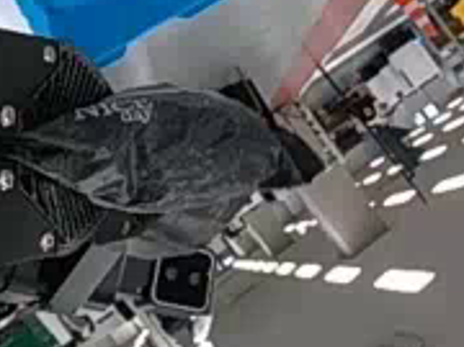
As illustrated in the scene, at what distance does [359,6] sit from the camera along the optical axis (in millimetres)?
5789

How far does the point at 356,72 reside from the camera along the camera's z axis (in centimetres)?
926.6

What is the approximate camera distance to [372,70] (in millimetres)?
9404

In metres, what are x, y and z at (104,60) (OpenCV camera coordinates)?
(-0.142, -0.129, 0.643)

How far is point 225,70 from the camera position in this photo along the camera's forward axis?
15.843ft

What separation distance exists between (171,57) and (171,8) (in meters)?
3.045

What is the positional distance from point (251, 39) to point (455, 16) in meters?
5.476

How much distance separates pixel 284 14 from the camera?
431.7cm

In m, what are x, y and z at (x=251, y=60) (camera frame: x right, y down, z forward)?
(0.183, -1.026, 4.995)

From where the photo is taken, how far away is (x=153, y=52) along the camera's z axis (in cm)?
335.5

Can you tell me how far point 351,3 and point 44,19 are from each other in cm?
530.8

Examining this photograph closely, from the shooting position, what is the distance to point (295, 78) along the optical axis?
7425 mm

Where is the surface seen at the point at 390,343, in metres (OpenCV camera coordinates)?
(1.248, 1.334, 4.324)

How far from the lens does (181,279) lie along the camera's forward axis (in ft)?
1.297

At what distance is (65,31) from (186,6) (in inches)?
5.48

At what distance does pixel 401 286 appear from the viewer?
505.4cm
